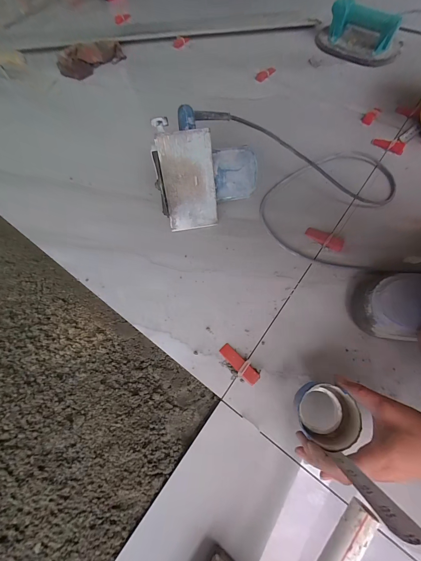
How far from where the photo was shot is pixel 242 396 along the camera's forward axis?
1.256 ft

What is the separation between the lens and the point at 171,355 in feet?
1.356

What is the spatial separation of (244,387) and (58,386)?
0.305 meters

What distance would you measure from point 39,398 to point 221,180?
48.9 cm

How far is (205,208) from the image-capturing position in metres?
0.482

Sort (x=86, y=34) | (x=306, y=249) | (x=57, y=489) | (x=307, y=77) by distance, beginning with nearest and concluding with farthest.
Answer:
(x=57, y=489) → (x=306, y=249) → (x=307, y=77) → (x=86, y=34)

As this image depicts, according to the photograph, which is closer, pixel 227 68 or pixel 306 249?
pixel 306 249

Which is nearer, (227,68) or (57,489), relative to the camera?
(57,489)

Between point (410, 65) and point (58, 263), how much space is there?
108.1 cm

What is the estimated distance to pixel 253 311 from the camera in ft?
1.426

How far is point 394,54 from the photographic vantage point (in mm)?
711

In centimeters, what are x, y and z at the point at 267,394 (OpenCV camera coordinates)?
(9.0, 17.9, 38.4)

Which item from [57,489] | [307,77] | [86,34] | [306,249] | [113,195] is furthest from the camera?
[86,34]

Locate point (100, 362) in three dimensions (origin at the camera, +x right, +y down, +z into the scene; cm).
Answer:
(-18.7, 13.9, 41.3)

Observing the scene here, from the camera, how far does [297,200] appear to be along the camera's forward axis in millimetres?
524

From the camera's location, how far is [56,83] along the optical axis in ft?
2.310

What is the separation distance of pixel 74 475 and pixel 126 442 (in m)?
0.082

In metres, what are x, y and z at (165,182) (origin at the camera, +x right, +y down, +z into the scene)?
(-0.082, -0.179, 0.447)

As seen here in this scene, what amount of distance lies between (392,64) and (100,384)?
110.5 cm

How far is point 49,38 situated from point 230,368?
1100mm

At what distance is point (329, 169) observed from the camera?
55.7 centimetres

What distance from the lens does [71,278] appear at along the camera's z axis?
1.558 feet

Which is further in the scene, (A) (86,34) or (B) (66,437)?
(A) (86,34)
